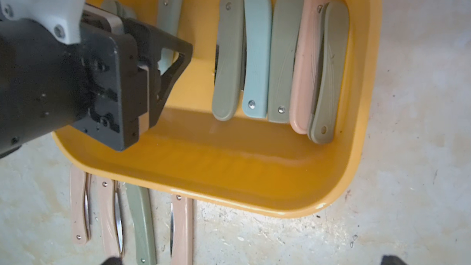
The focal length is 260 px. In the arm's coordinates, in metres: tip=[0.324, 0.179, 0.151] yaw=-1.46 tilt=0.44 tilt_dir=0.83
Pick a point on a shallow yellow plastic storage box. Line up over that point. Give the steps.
Shallow yellow plastic storage box: pixel (242, 163)
Going straight down, the gripper lands at: (301, 150)
Offset right in the picture ≈ -0.050 m
Offset up in the picture ≈ -0.012 m
Picture right, in the arm's axes = (cos(yaw), sin(yaw)) = (cos(-1.46), sin(-1.46)) = (0.111, -0.994)
Picture up, in the arm's axes = (-sin(yaw), cos(yaw)) = (0.994, 0.111)
Move = offset right × picture right + offset up × picture up = -0.050 × (0.111, -0.994) + (-0.012) × (0.994, 0.111) = (-0.017, 0.048) m
Goal = tip + move = (0.324, 0.179) + (-0.017, 0.048) = (0.307, 0.227) m
Length of the move = √((-0.017)² + 0.048²) = 0.051 m
Already lined up (within 0.02 m)? 0.051 ≥ 0.02, so no
